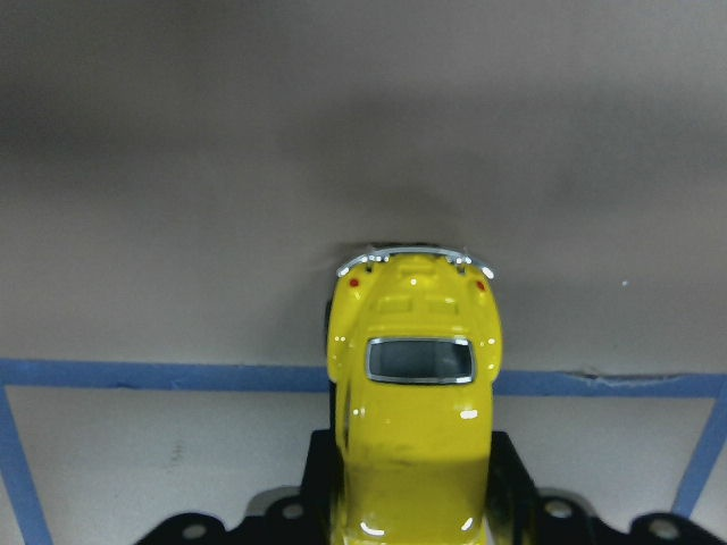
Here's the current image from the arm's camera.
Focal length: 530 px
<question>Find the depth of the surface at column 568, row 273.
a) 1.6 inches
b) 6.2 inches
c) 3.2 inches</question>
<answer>b) 6.2 inches</answer>
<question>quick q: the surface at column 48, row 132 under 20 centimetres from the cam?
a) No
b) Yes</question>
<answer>b) Yes</answer>
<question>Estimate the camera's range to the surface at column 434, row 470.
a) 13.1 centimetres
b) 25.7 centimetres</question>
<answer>a) 13.1 centimetres</answer>
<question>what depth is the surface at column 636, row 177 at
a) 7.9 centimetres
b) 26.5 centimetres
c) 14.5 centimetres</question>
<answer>c) 14.5 centimetres</answer>
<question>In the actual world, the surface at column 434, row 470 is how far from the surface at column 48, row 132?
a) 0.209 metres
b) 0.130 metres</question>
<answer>b) 0.130 metres</answer>
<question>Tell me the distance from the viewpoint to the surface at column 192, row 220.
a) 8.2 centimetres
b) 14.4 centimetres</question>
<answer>b) 14.4 centimetres</answer>
